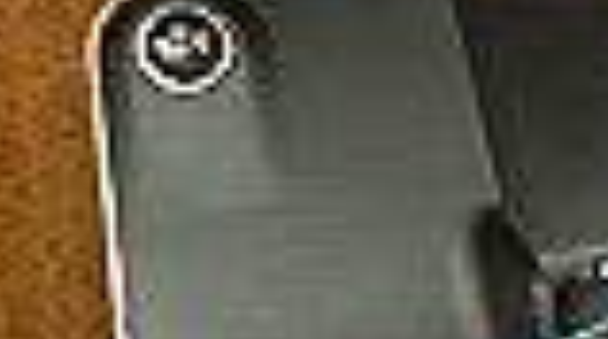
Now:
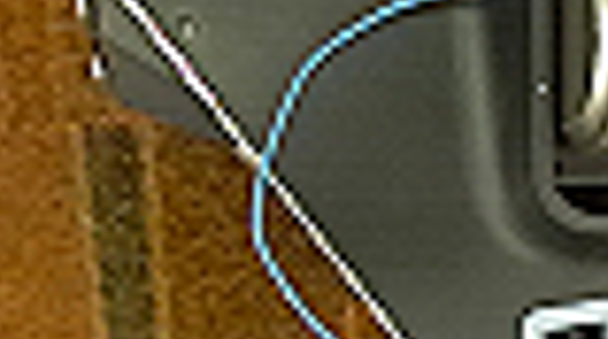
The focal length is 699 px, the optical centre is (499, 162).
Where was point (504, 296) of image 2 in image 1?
out of view
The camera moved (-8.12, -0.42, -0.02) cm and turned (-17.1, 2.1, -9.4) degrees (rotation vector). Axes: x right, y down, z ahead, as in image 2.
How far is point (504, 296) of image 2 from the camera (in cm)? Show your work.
Same point in image 1: out of view, so can't triangulate
Depth ≈ 41.7 cm
